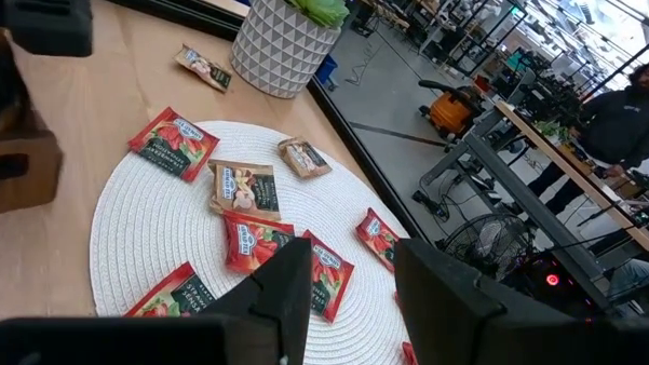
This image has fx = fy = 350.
Prompt: Can you tell how far the spot at <253, 167> is from the camera?
Response: around 37.9 centimetres

Prompt: What's the camera's distance to the spot at <524, 197>?
Response: around 239.3 centimetres

Prompt: Judging by depth only, is the spot at <26, 212> nearer to the viewer than the sachets at pixel <251, 240>?
Response: yes

